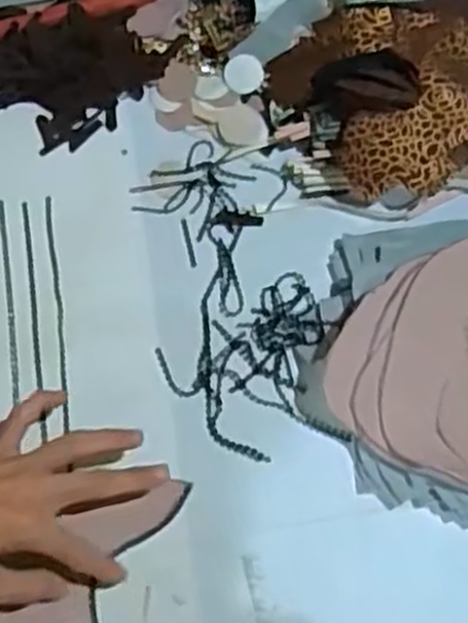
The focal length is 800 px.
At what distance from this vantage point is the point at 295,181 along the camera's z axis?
701 mm

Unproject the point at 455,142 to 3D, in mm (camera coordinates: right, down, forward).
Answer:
(183, -141, 662)

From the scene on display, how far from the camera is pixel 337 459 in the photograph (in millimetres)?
634

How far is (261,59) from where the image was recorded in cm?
71.1

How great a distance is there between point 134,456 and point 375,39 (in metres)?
0.40

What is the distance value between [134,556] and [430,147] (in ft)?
1.28

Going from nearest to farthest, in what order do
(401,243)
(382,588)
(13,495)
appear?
(13,495) < (382,588) < (401,243)

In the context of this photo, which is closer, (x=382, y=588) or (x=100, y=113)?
(x=382, y=588)

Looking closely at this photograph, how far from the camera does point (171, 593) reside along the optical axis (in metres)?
0.60

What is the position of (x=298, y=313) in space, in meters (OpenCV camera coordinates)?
(0.052, -0.001, 0.666)

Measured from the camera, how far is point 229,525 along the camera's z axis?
612 mm

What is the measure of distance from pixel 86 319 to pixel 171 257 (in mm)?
87

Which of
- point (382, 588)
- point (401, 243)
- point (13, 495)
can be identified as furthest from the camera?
point (401, 243)

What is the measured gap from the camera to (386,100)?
25.68 inches

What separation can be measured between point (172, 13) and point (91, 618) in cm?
50.3

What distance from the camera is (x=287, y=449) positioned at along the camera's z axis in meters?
0.63

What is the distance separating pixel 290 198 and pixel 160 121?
0.447 feet

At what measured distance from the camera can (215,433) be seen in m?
0.63

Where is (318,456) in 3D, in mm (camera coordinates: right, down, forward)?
(63, 107, 633)

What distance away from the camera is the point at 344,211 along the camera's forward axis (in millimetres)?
701

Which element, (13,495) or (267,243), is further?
(267,243)

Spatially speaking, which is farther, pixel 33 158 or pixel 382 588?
pixel 33 158

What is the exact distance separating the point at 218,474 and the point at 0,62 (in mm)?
399
